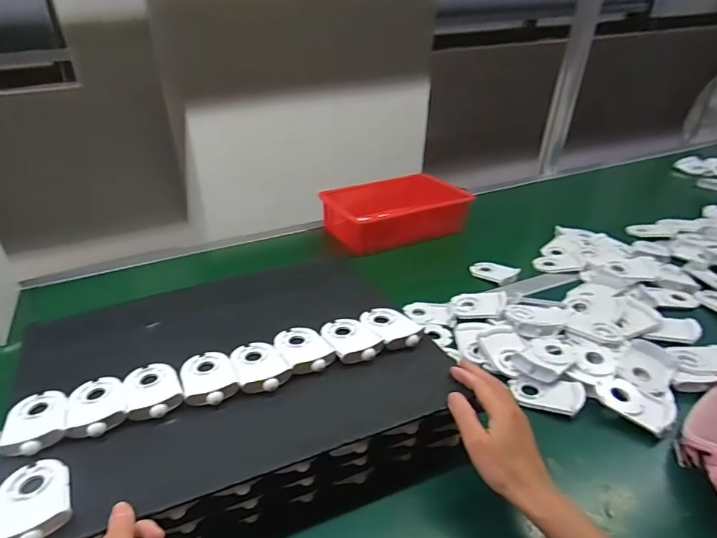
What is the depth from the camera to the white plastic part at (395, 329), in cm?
56.6
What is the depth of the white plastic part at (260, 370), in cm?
51.6
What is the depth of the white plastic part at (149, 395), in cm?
49.0
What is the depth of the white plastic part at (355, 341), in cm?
54.8
